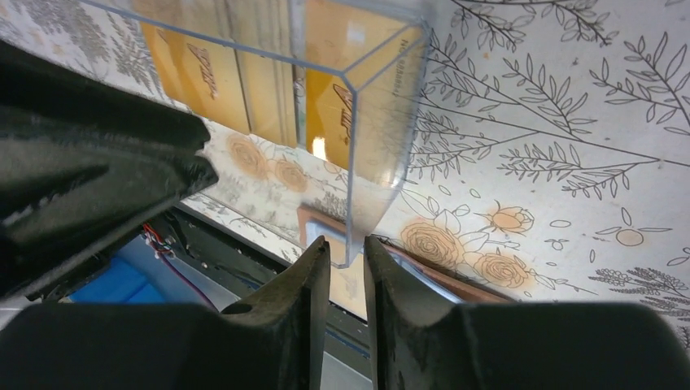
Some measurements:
Give the depth of the spot at (668,205) relative to the camera. [centimeters] Roughly is fine. -> Estimated at 13 centimetres.
Give the depth of the spot at (189,53) relative to the camera. [centimeters] Roughly is fine. -> Estimated at 21 centimetres.
Give the depth of the spot at (620,164) relative to the camera. [centimeters] Roughly is fine. -> Estimated at 13 centimetres.
Give the depth of the spot at (200,175) relative to the camera. [centimeters] Roughly is fine. -> Estimated at 13 centimetres.
Give the depth of the spot at (2,127) relative to the camera. [centimeters] Roughly is fine. -> Estimated at 9 centimetres.
Give the depth of the spot at (168,292) relative to the camera. [centimeters] Roughly is fine. -> Estimated at 71 centimetres.
